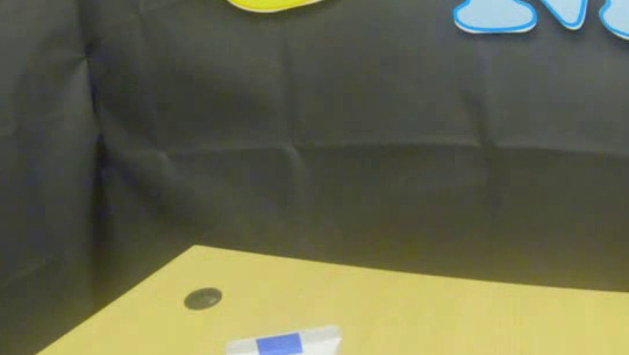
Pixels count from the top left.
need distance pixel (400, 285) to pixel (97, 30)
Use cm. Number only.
94.8
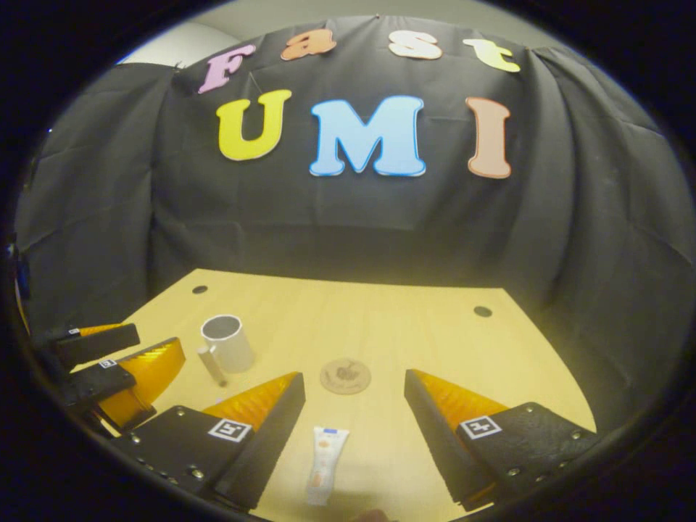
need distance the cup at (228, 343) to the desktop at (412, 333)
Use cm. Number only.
37.2
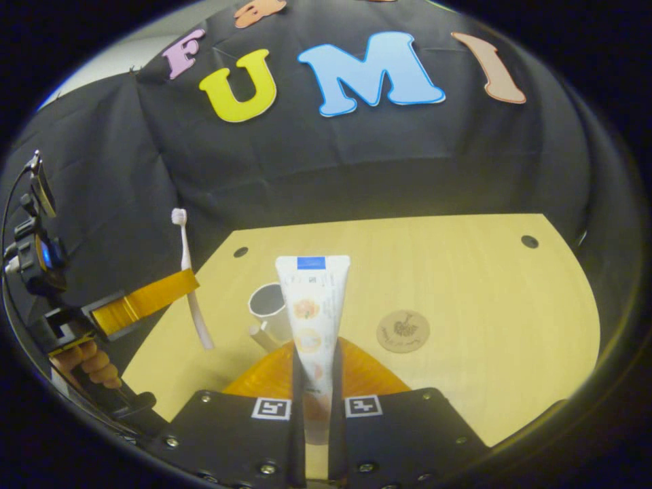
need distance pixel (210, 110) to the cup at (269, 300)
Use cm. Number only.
84.8
